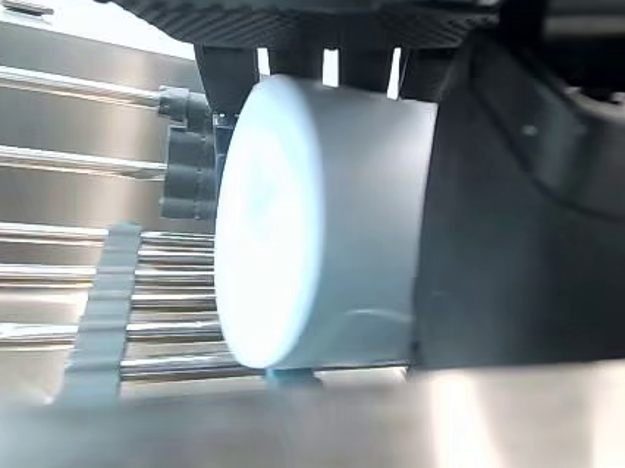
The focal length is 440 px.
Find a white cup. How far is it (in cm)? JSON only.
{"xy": [323, 222], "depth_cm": 7.9}
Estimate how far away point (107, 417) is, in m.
0.04
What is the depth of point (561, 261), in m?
0.05
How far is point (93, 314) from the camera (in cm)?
13.4
